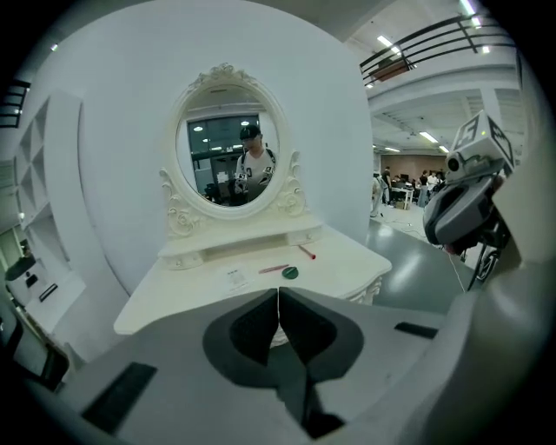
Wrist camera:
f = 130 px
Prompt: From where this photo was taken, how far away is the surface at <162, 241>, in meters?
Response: Around 0.54 meters.

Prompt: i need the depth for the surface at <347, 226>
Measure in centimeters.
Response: Roughly 84 centimeters from the viewpoint.

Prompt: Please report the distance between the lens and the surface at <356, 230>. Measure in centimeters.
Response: Depth: 88 centimeters.

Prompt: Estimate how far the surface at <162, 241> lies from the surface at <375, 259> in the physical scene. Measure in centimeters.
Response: Just about 96 centimeters.

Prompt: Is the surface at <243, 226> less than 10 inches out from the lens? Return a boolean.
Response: False

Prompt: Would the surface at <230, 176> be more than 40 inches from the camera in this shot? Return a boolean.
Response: False

